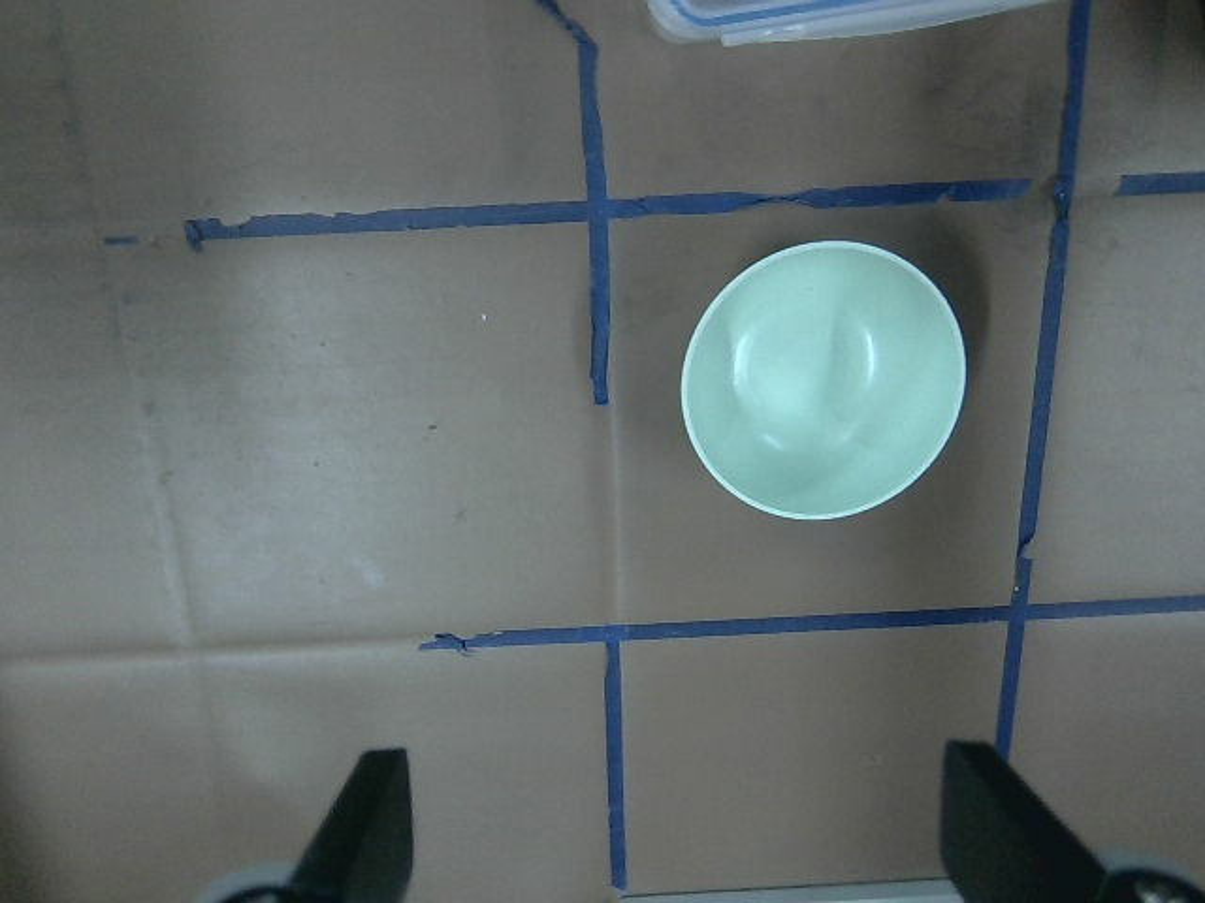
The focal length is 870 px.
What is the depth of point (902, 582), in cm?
50.3
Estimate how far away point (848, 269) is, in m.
0.43
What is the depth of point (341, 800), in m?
0.13
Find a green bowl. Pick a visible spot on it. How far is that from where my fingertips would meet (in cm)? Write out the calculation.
Where the fingertips would meet: at (672, 772), depth: about 16.0 cm
Green bowl: at (825, 362), depth: about 45.9 cm
Forward = object depth - fingertip depth = 45.9 - 16.0 = 29.9 cm
Right of the fingertips: about 10.1 cm
Down from the fingertips: about -10.4 cm
Distance = sqrt(forward^2 + right^2 + down^2) = sqrt(29.9^2 + 10.1^2 + (-10.4)^2) = 33.2 cm
